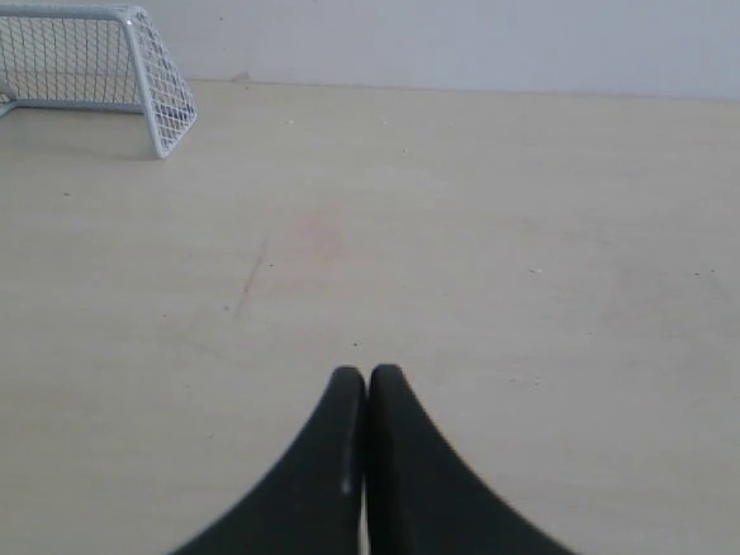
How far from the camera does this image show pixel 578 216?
0.478m

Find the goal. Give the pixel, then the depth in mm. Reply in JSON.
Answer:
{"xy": [85, 70], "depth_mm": 683}

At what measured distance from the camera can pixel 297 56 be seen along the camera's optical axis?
25.99 inches

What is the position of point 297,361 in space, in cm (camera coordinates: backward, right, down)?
(-36.4, -4.2, 4.9)

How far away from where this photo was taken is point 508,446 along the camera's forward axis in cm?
31.9

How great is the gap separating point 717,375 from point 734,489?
0.074 metres

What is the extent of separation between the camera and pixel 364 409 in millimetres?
99

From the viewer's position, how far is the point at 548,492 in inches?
11.80

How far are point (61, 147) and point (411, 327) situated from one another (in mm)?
388

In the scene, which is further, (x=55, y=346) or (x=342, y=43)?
(x=342, y=43)

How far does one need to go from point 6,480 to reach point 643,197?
18.28 inches

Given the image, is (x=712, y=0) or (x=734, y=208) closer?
(x=734, y=208)

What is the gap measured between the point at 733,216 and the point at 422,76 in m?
0.331

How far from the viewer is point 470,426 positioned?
0.329 m

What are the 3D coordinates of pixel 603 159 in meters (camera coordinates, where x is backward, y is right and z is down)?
(-0.548, 0.206, -0.105)

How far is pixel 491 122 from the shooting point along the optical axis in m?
0.607

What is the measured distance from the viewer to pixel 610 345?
0.373m
